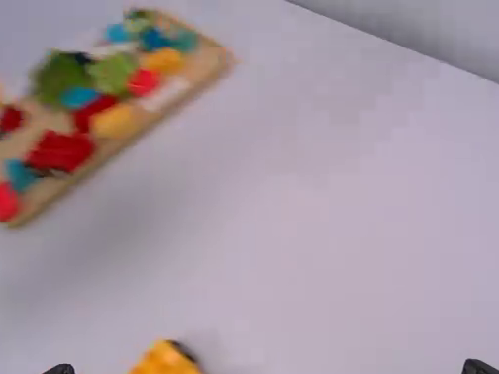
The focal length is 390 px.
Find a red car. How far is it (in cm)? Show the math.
Pixel: (59, 153)
Edge pixels: (43, 176), (76, 132)
Size in the image = sqrt((76 - 43)^2 + (176 - 132)^2) = 55 px
Real size: about 7.1 cm
Distance from the camera = focal length * real size / size in the image = 390 * 7.1 / 55 = 50.3 cm
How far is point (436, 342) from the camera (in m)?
0.282
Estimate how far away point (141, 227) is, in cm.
42.2
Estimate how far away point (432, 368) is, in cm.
27.4
